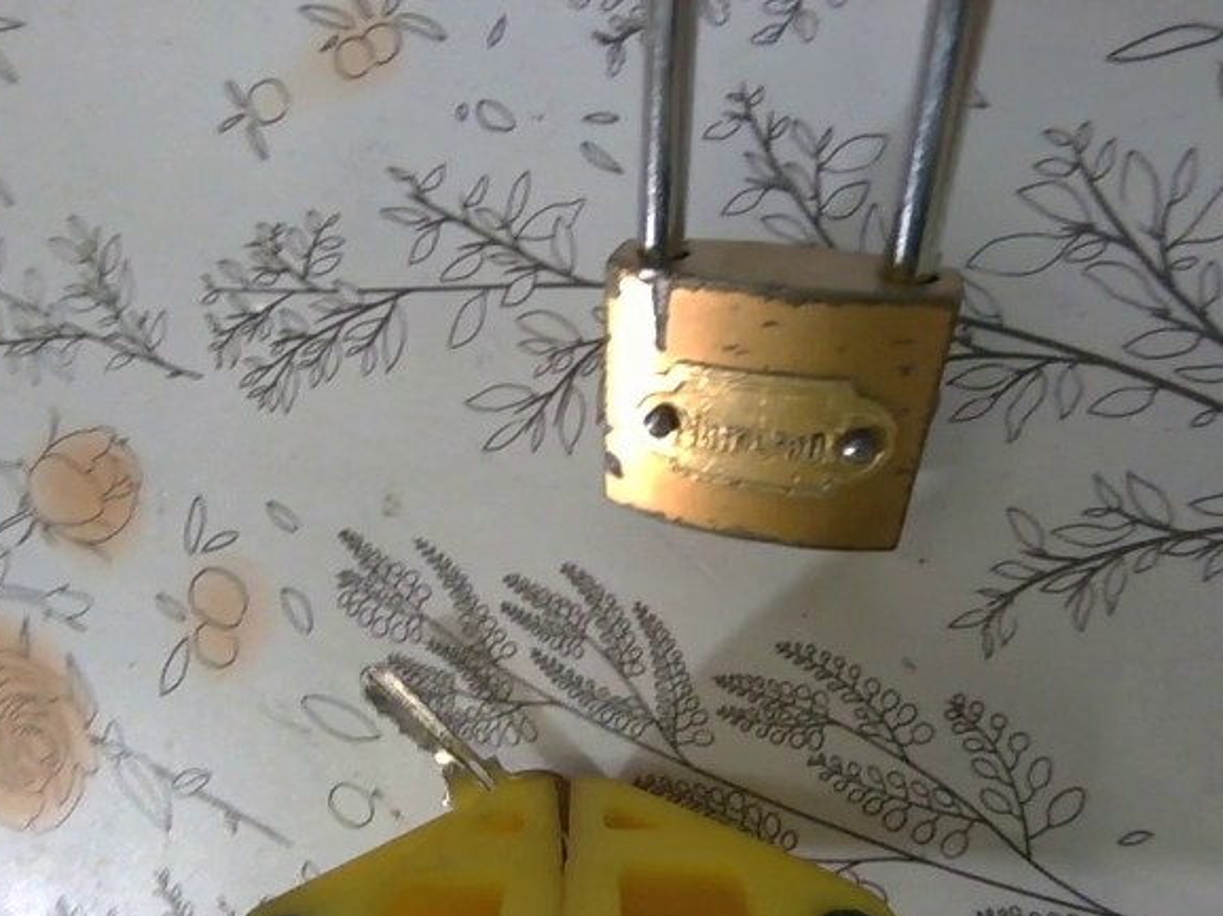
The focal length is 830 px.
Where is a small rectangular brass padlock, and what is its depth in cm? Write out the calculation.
Pixel: (773, 369)
Edges: (618, 249), (961, 279)
Apparent size = √((961 - 618)² + (279 - 249)²) = 344 px
Real size ≈ 2.9 cm
Depth = focal length · real size / apparent size = 830 · 2.9 / 344 = 7.0 cm
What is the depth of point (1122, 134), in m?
0.080
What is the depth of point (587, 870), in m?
0.070
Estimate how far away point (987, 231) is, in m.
0.084
